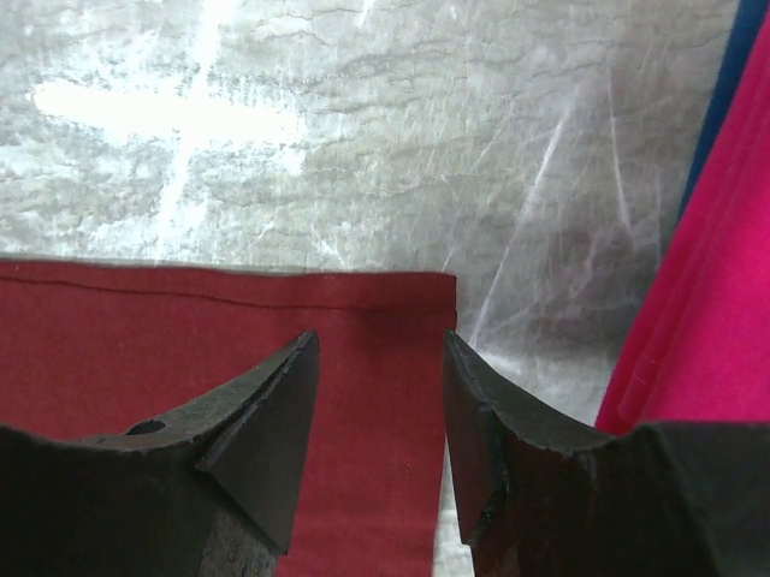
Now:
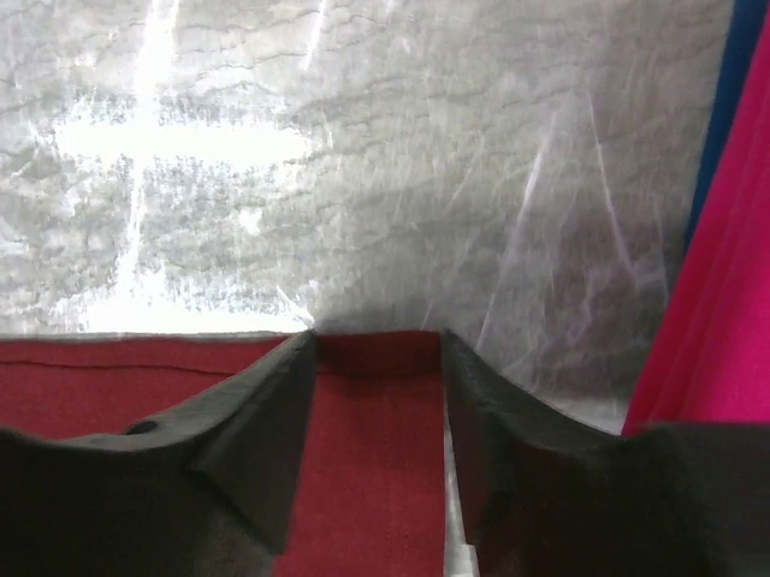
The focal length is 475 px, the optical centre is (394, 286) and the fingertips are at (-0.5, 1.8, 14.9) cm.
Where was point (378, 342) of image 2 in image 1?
[399, 283]
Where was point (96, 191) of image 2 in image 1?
[150, 122]
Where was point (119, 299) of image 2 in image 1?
[160, 228]
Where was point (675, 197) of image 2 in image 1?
[674, 170]
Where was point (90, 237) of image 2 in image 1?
[139, 166]
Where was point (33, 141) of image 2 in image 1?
[94, 69]
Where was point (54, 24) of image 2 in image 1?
out of view
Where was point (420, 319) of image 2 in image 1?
[440, 264]
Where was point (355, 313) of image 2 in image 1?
[381, 255]
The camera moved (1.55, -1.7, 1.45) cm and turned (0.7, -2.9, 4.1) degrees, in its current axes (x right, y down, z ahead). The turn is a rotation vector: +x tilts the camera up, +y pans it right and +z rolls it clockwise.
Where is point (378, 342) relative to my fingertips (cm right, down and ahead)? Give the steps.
Match in image 1: (399, 283)
Lens distortion: small
Corrected for the turn = (399, 283) rotated by (-0.7, 2.9, -4.1) degrees = (423, 288)
Shift in y = 288 − 342 = -54 px
Pixels from centre = 288 − 286 = 2 px
Depth = (focal length × move down − pixels from centre × move ahead) / shift = (475 × (-1.7) − 2 × 1.45) / (-54) = (-807.5 − 2.9) / (-54) = -810.4 / (-54) = 15.0 cm
Right of the camera = (x − centre x) × depth / focal length = (378 − 394) × 15.0 / 475 = -0.5 cm
Down from the camera = (y − centre y) × depth / focal length = (342 − 286) × 15.0 / 475 = 1.8 cm
From the fingertips = (right, down, depth) − fingertips = (-0.5, 1.8, 15.0) − (-0.5, 1.8, 14.9) = (0.0, 0.0, 0.1) cm
Between the fingers? yes
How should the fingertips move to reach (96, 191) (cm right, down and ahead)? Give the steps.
Match in image 1: (150, 122)
Lens distortion: small
Corrected for the turn = (150, 122) rotated by (-0.7, 2.9, -4.1) degrees = (170, 149)
Shift in x = 170 − 96 = 74 px
Pixels from centre = 170 − 394 = -224 px
Depth = (focal length × move right − pixels from centre × move ahead) / shift = (475 × 1.55 − (-224) × 1.45) / 74 = (736.25 − (-324.8)) / 74 = 1061.05 / 74 = 14.3 cm
Right of the camera = (x − centre x) × depth / focal length = (96 − 394) × 14.3 / 475 = -9.0 cm
Down from the camera = (y − centre y) × depth / focal length = (191 − 286) × 14.3 / 475 = -2.9 cm
From the fingertips = (right, down, depth) − fingertips = (-9.0, -2.9, 14.3) − (-0.5, 1.8, 14.9) = (-8.5, -4.7, -0.6) cm
Between the fingers? no
